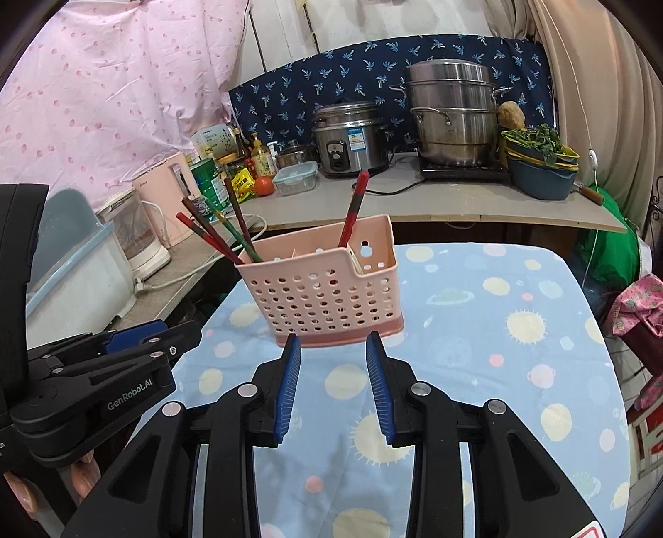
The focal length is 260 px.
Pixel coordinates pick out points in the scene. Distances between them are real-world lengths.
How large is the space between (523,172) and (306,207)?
0.61 meters

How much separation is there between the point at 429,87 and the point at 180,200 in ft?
2.51

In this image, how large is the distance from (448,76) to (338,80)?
21.77 inches

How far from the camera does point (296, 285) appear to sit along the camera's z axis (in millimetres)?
292

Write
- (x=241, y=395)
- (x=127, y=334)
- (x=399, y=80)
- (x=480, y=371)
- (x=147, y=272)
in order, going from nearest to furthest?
(x=241, y=395) < (x=127, y=334) < (x=480, y=371) < (x=147, y=272) < (x=399, y=80)

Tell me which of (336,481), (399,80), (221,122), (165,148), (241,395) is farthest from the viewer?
(221,122)

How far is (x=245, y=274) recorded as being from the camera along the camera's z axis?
0.29 meters

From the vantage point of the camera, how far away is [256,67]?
3.166 ft

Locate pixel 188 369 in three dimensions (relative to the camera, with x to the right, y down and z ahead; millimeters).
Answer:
(-238, 164, 355)

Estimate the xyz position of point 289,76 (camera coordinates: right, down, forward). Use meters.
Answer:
(-0.183, -0.849, 0.891)

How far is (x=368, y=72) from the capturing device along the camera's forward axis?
806 mm

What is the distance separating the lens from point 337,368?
1.014ft

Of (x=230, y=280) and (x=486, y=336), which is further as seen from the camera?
(x=230, y=280)

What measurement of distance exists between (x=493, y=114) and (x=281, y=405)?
0.82m

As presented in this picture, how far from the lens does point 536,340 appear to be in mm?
250

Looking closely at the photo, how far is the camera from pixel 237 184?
37.39 inches

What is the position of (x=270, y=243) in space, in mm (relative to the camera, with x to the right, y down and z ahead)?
(-80, -34, 334)

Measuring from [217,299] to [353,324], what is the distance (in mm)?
521

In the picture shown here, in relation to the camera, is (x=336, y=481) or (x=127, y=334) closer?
(x=127, y=334)

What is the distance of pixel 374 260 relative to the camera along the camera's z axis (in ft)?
1.11

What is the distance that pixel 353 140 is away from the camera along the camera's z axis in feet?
2.47

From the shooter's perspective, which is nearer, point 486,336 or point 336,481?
point 336,481

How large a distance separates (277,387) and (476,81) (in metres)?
0.77
